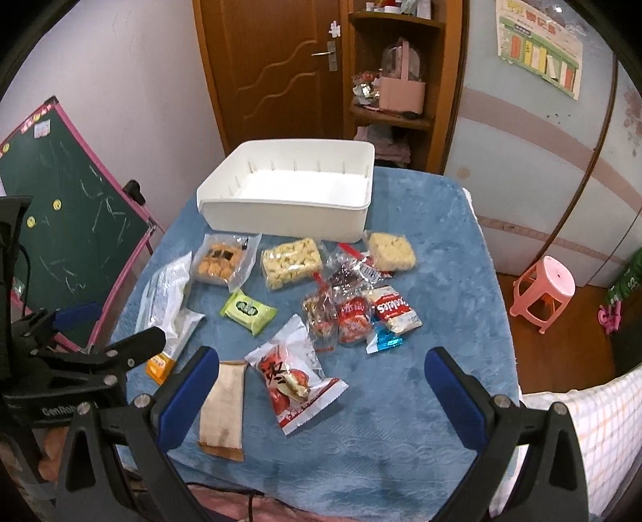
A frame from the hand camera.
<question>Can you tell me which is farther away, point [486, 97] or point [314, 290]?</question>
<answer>Point [486, 97].</answer>
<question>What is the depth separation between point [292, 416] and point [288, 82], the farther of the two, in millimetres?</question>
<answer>847 millimetres.</answer>
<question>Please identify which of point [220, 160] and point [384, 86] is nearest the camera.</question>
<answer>Point [384, 86].</answer>
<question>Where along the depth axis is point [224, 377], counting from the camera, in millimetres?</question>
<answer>262 millimetres.</answer>
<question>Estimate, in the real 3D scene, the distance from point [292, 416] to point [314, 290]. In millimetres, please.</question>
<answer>181 millimetres.</answer>
